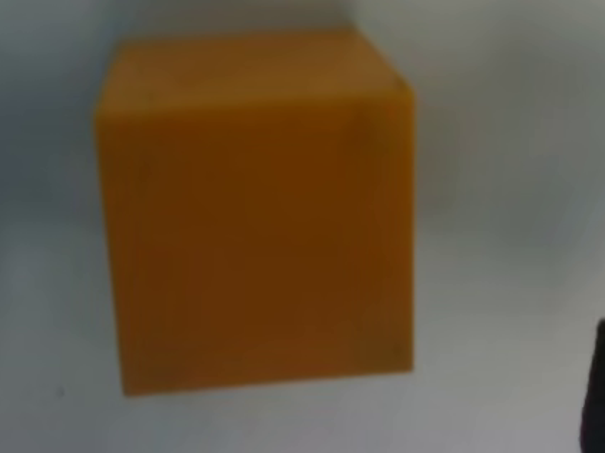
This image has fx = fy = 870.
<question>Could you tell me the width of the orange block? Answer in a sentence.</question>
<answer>The orange block has a width of 4.3 centimetres.</answer>
